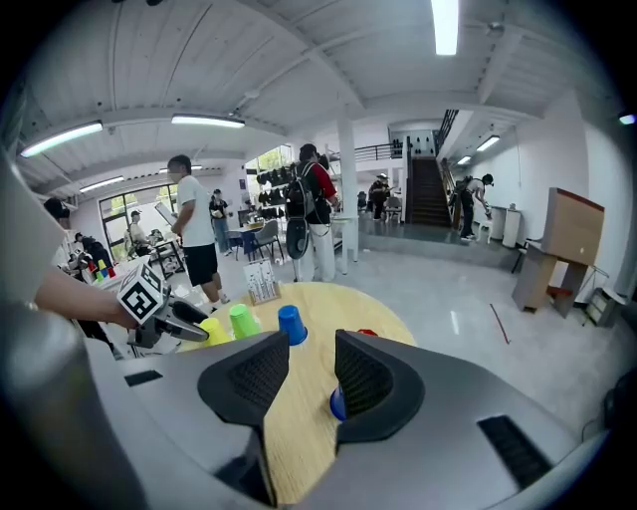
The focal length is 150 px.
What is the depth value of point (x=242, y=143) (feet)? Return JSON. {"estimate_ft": 10.2}
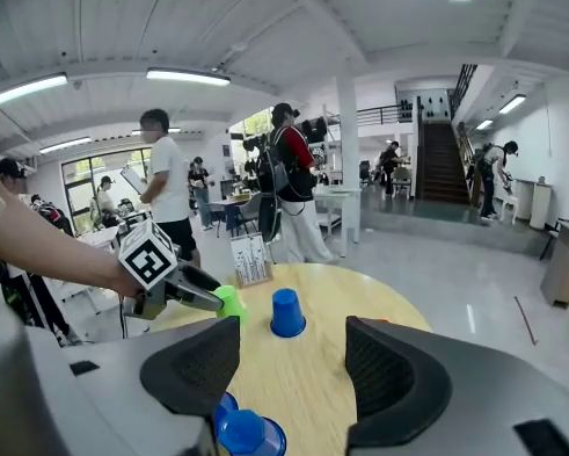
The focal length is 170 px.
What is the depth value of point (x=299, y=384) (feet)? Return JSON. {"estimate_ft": 0.7}
